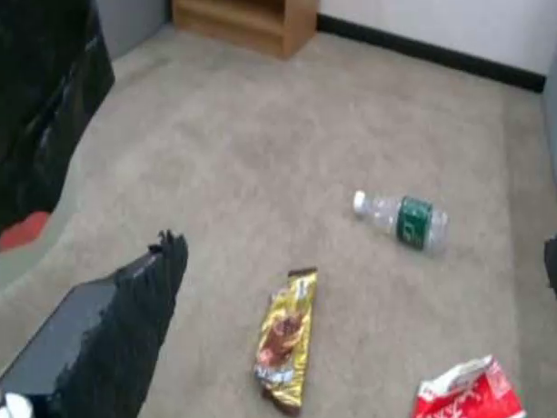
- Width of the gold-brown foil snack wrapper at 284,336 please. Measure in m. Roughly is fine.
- about 0.07 m
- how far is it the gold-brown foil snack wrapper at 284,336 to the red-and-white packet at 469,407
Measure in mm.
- about 261 mm
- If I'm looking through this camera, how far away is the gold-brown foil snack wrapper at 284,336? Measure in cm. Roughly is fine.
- about 63 cm
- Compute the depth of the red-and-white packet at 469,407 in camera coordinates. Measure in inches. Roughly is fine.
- about 23 in
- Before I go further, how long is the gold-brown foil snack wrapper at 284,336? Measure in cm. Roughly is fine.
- about 20 cm
